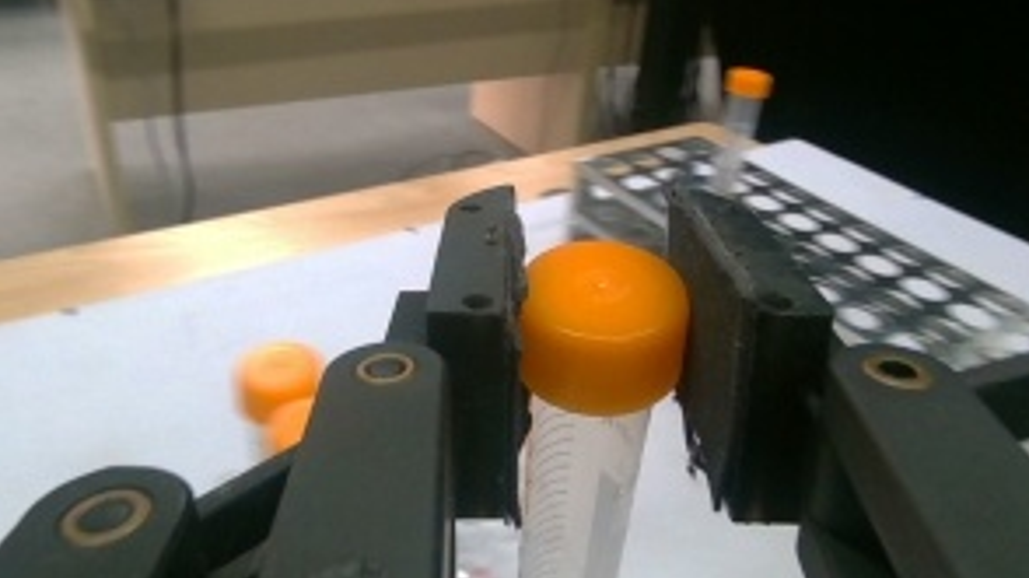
If the round orange cap near (281, 373) tows the orange-capped tube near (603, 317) behind it, which way is the pair heading in the image, right or left?
Left.

Suppose I flip the picture like a mirror. Where does the round orange cap near (281, 373) land relative to the orange-capped tube: left or right?
Right.

If pixel size alone were used to judge real size, would that method overestimate or underestimate the round orange cap near (281, 373) relative to the orange-capped tube?
Underestimate.

If something moved straight from the lens to each object at the same pace, which trip, to the orange-capped tube or the round orange cap near (281, 373), would be slower?
The round orange cap.

